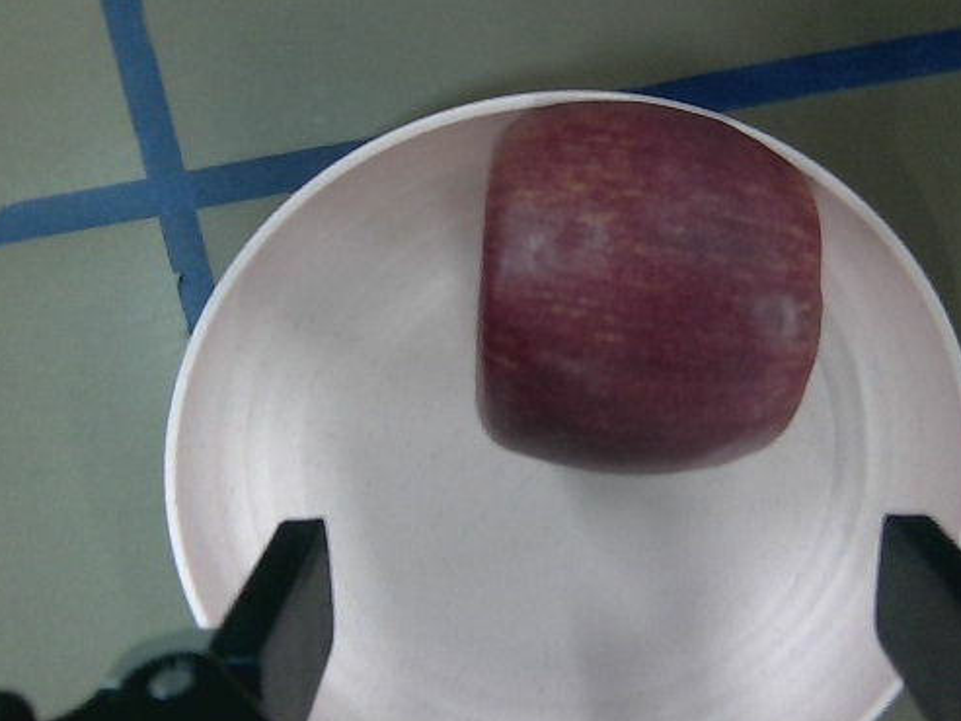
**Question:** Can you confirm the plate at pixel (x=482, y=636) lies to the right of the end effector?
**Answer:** no

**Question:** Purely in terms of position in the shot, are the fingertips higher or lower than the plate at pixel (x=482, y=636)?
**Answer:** higher

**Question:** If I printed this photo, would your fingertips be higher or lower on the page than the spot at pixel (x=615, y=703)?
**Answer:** higher

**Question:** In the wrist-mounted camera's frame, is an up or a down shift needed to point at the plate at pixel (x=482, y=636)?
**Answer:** down

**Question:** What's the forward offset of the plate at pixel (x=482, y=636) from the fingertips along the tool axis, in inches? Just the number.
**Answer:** 3.4

